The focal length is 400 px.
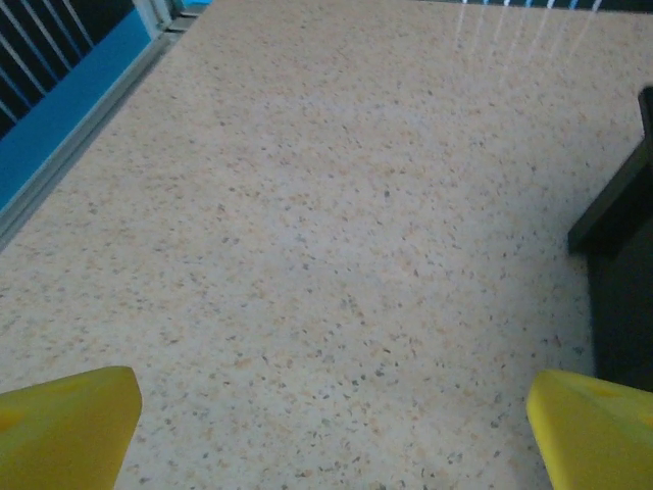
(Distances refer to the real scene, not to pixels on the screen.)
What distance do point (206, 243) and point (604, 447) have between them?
8.20 inches

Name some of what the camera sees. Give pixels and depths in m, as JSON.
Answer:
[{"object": "table", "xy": [307, 204], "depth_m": 0.246}]

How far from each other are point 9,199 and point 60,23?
17.1cm

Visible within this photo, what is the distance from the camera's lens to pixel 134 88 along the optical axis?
363 mm

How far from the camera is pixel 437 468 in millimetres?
163

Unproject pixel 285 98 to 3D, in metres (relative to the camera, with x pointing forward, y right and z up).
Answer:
(0.307, -0.032, 0.113)

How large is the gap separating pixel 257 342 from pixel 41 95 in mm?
322

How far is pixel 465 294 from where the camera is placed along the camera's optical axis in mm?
205

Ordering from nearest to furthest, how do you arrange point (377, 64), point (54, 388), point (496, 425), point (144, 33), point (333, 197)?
point (54, 388), point (496, 425), point (333, 197), point (377, 64), point (144, 33)

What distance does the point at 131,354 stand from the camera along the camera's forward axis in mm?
200

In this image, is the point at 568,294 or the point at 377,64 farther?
the point at 377,64

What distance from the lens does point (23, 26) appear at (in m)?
0.329

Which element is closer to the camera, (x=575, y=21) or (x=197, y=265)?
(x=197, y=265)

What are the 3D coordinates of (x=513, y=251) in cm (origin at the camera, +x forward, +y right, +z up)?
(21.7, 10.3, -0.4)

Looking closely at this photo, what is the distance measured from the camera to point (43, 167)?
33.1 centimetres

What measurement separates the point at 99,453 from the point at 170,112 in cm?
28.0

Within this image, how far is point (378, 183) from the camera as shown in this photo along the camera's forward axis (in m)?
0.252

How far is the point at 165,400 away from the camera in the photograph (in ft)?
0.611
